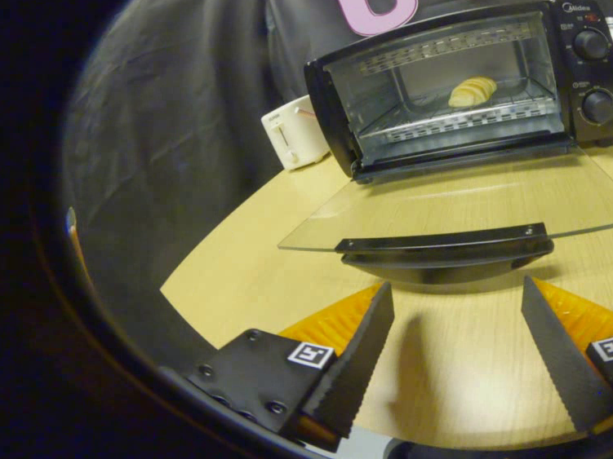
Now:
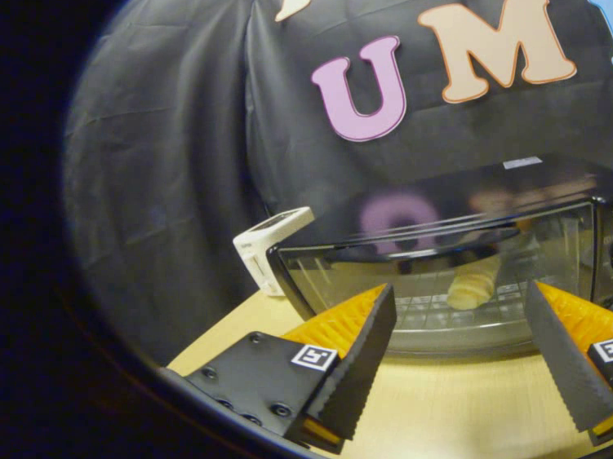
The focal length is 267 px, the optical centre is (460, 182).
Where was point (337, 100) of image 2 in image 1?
[355, 6]
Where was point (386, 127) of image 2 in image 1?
[400, 21]
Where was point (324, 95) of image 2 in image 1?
[342, 5]
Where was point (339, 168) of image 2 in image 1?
hidden
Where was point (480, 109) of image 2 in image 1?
[484, 4]
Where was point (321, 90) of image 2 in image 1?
[339, 1]
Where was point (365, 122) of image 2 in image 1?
[380, 20]
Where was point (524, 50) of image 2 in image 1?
out of view
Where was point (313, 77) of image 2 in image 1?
out of view
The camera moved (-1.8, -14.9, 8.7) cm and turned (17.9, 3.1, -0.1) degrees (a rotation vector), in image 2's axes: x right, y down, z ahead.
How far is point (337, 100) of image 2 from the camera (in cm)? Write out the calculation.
In image 1: (355, 6)
Lens distortion: too large to triangulate
Depth by eye ≈ 67.7 cm
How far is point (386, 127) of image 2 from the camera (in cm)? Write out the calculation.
In image 1: (400, 21)
Lens distortion: too large to triangulate
Depth by eye ≈ 67.8 cm
